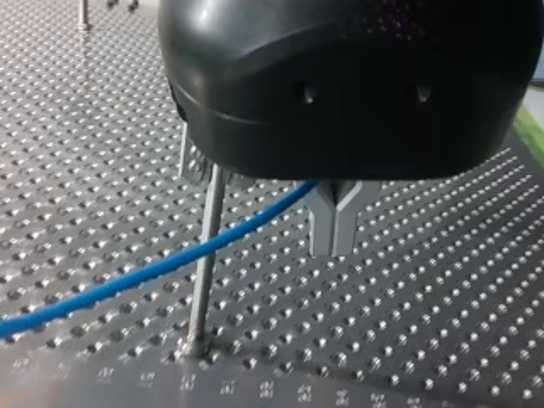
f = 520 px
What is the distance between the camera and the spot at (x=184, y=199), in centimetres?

38.9 centimetres

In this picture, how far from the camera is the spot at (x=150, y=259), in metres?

0.330 metres

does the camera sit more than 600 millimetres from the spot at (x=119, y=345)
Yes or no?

No

